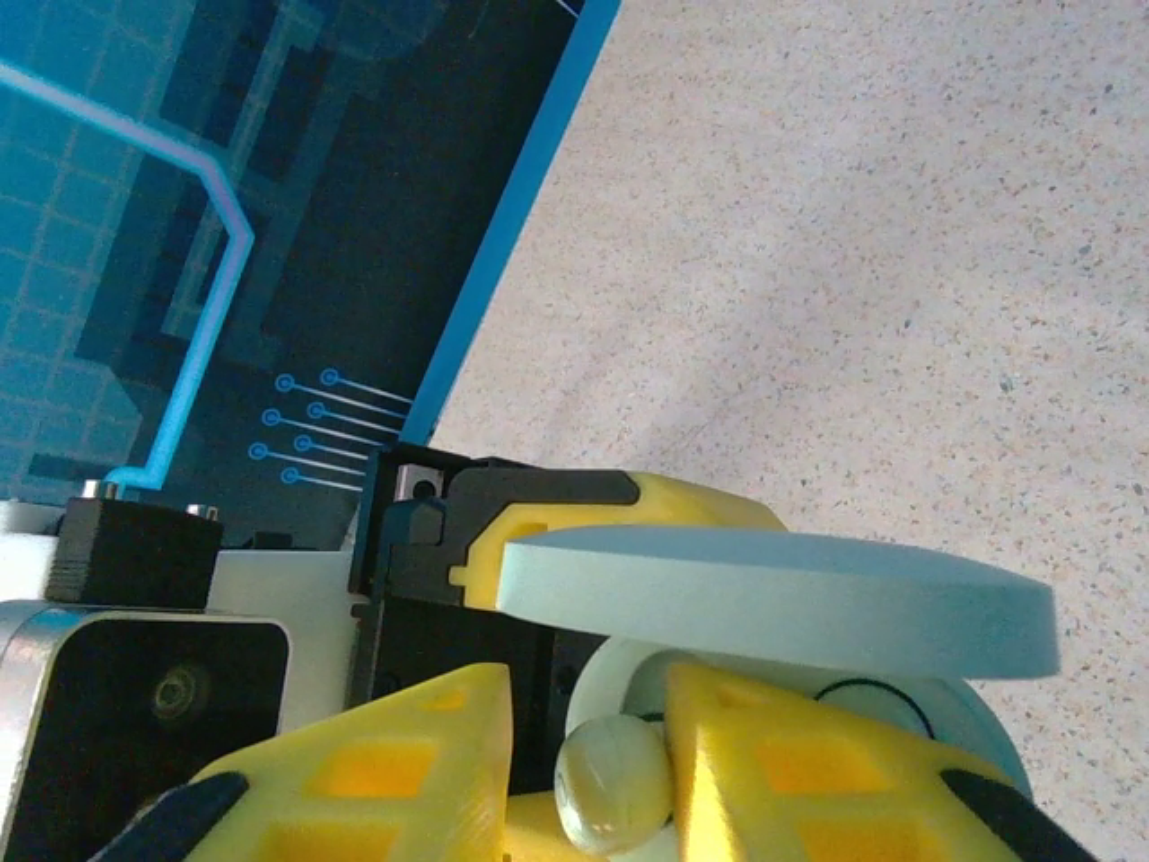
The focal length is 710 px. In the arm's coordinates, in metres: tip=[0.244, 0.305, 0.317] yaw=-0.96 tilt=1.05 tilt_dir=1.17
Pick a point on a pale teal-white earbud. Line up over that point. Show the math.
Pale teal-white earbud: pixel (611, 783)
Spot straight below the gripper: (631, 699)
Offset right in the image ≈ 0.010 m, after correcting for the viewing angle (in raw pixels, the point is left of the landing spot)
Offset up in the image ≈ -0.009 m
Image right, in the arm's axes = (cos(yaw), sin(yaw)) = (cos(-0.96), sin(-0.96)) = (0.574, -0.819)
Image up, in the arm's axes = (-sin(yaw), cos(yaw)) = (0.819, 0.574)
Move = offset right × image right + offset up × image up = 0.010 × (0.574, -0.819) + (-0.009) × (0.819, 0.574) = (-0.002, -0.013) m
Goal = tip + move = (0.244, 0.305) + (-0.002, -0.013) = (0.242, 0.292) m
Distance to move = √((-0.002)² + (-0.013)²) = 0.013 m
Already lined up (within 0.02 m)? 0.013 < 0.02, so yes
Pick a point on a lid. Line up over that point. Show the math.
Lid: pixel (772, 602)
Spot straight below the gripper: (631, 699)
Offset right in the image ≈ 0.038 m
Offset up in the image ≈ 0.007 m
Image right, in the arm's axes = (cos(yaw), sin(yaw)) = (cos(-0.96), sin(-0.96)) = (0.574, -0.819)
Image up, in the arm's axes = (-sin(yaw), cos(yaw)) = (0.819, 0.574)
Move = offset right × image right + offset up × image up = 0.038 × (0.574, -0.819) + 0.007 × (0.819, 0.574) = (0.028, -0.027) m
Goal = tip + move = (0.244, 0.305) + (0.028, -0.027) = (0.272, 0.278) m
Distance to move = √(0.028² + (-0.027)²) = 0.039 m
Already lined up (within 0.02 m)? 0.039 ≥ 0.02, so no
